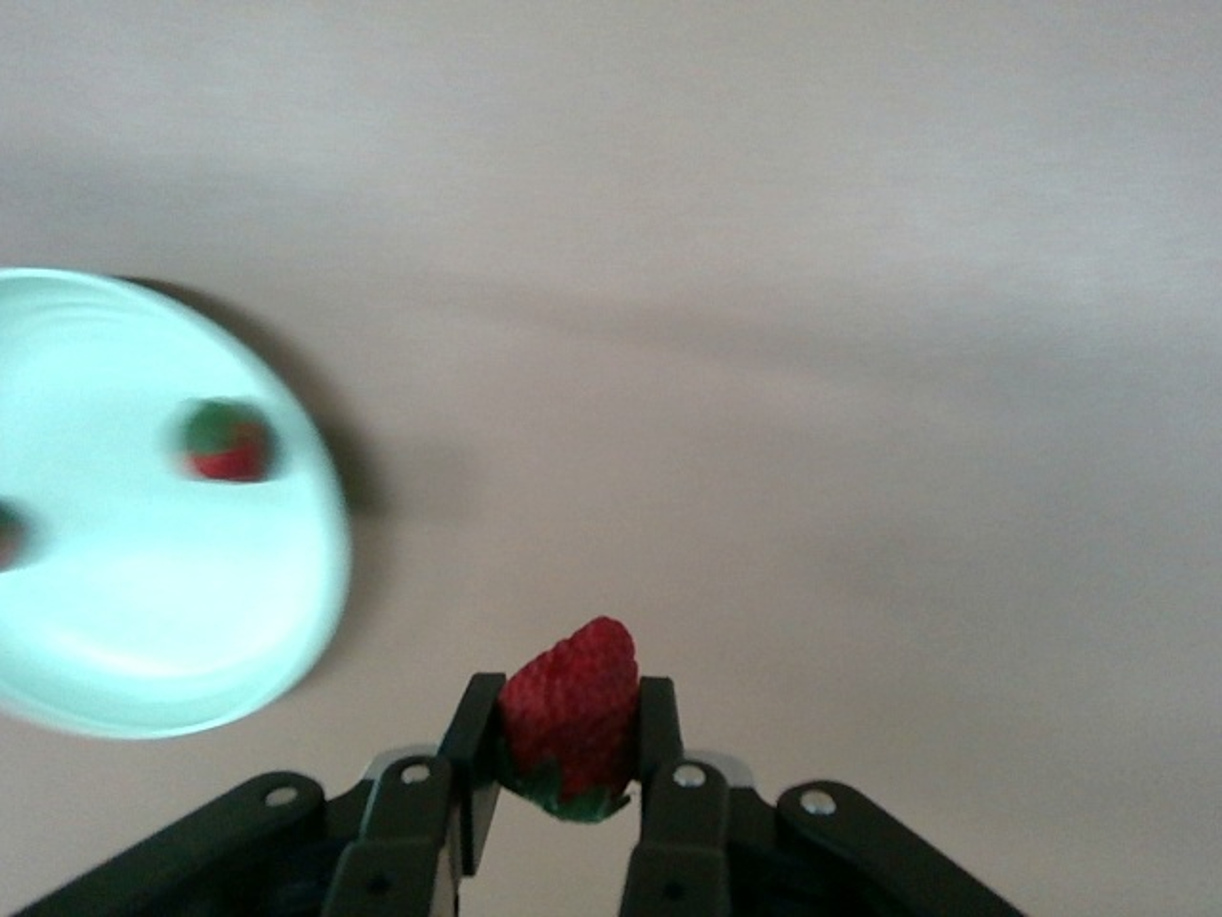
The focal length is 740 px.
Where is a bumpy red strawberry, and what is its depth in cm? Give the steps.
Location: (569, 713)
Edge pixels: (568, 637), (568, 818)
Size in the image = 818 - 637 = 181 px
True size ~ 3.4 cm
Distance = focal length * true size / size in the image = 740 * 3.4 / 181 = 13.9 cm
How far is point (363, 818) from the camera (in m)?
0.107
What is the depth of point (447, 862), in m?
0.099
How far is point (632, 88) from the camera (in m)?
0.263
